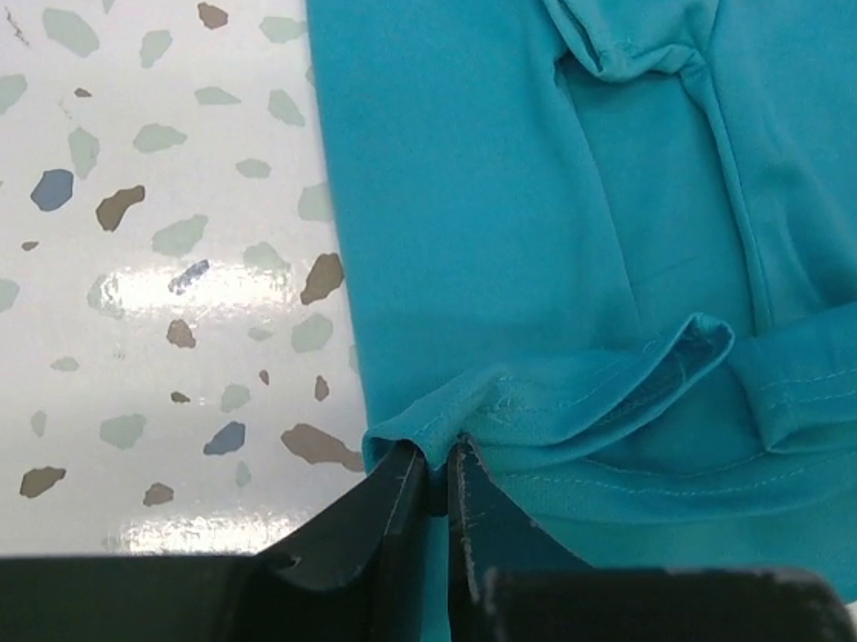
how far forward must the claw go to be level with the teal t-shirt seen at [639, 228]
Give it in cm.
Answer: Along where the gripper points, the separation between its tips and the teal t-shirt seen at [639, 228] is 9.8 cm.
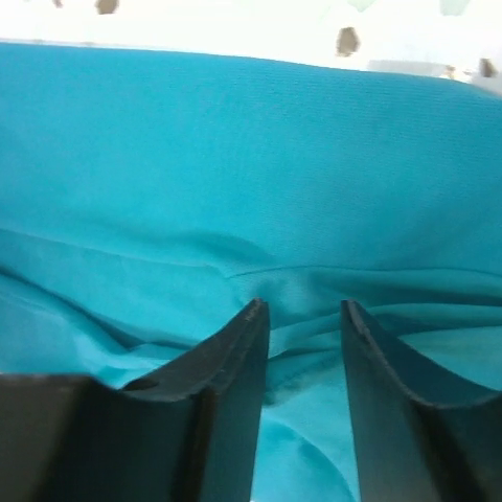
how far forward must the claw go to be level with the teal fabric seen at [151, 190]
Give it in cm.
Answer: Along where the gripper points, the separation between its tips and the teal fabric seen at [151, 190] is 7.2 cm.
